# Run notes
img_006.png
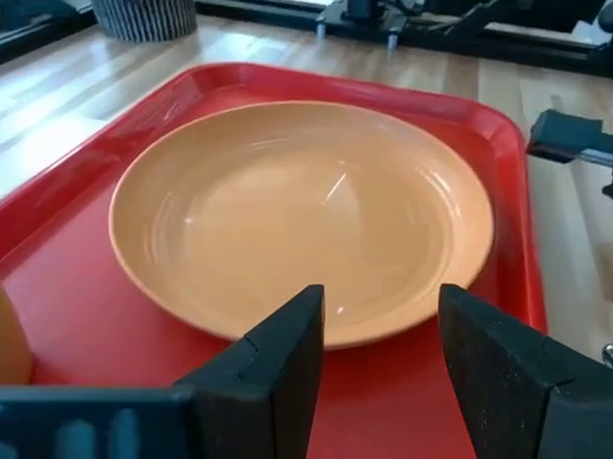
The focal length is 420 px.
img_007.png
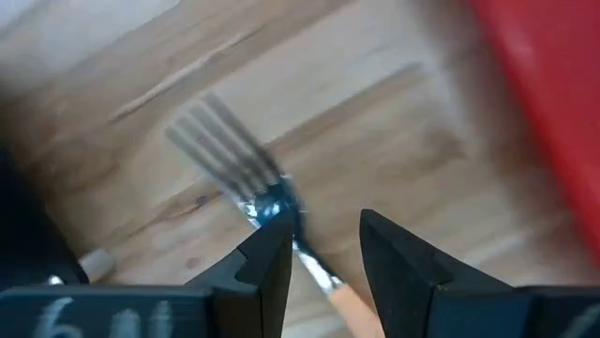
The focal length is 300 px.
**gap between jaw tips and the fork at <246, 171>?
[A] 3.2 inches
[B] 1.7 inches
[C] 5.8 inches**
B

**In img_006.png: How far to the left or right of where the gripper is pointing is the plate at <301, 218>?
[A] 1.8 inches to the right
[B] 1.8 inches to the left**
B

